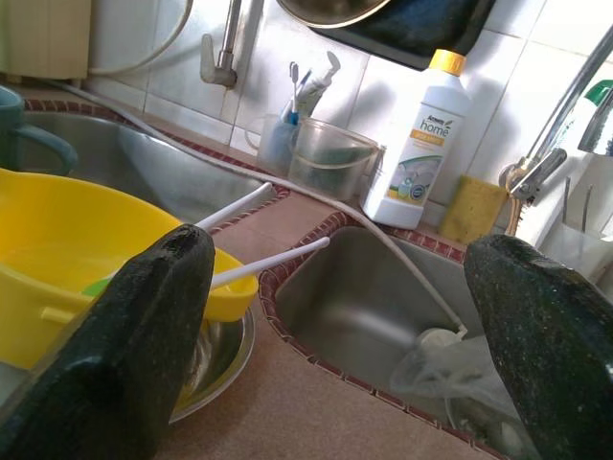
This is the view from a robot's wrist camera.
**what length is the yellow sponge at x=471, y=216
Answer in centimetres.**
My estimate is 9.1 cm.

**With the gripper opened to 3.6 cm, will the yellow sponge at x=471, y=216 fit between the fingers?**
No.

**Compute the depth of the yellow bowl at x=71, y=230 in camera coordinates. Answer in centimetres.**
The depth is 20.2 cm.

